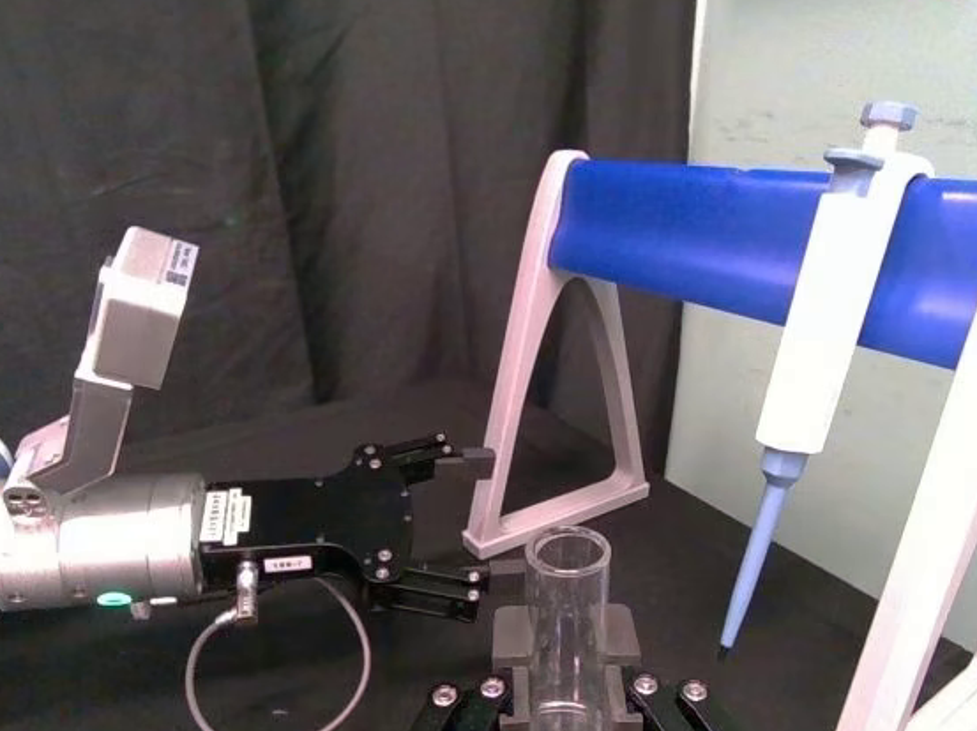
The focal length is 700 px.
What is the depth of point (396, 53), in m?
0.699
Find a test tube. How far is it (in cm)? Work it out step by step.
Pixel: (569, 557)
Endpoints: (533, 647), (602, 648)
Apparent span = √((602 − 533)² + (648 − 647)²) = 69 px
Real span ≈ 1.4 cm
Depth = focal length × real span / apparent span = 700 × 1.4 / 69 = 14.2 cm
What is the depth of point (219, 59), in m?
0.611
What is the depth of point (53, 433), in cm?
27.9
